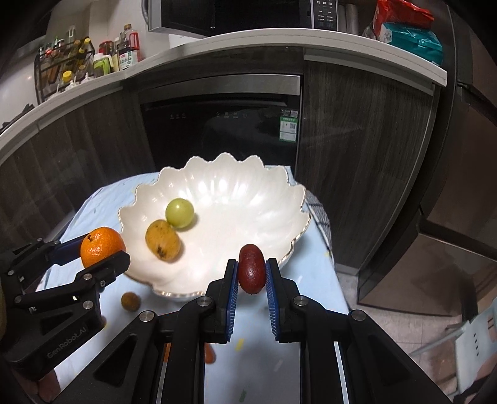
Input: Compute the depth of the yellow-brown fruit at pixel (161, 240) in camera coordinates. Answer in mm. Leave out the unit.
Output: 240
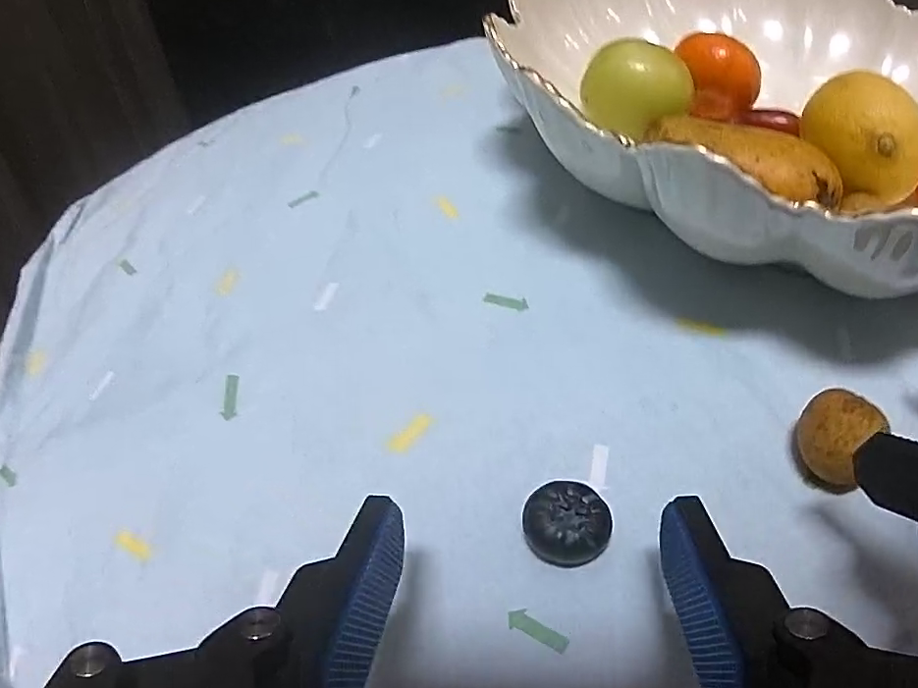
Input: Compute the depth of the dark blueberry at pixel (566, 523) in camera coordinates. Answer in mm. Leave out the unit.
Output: 139
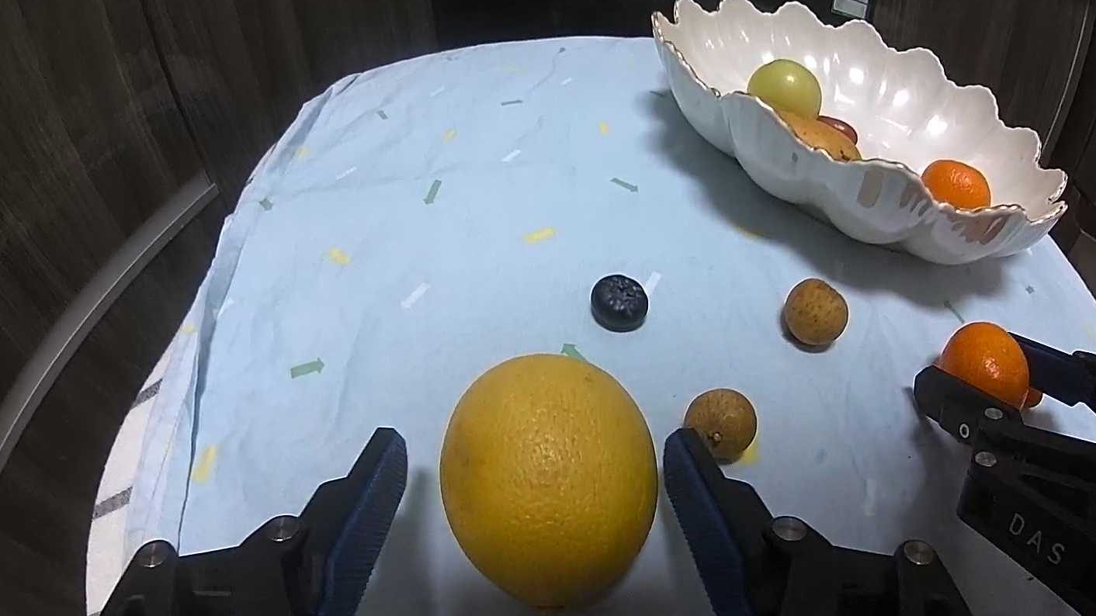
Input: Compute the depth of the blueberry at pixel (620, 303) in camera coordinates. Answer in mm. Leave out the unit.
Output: 171
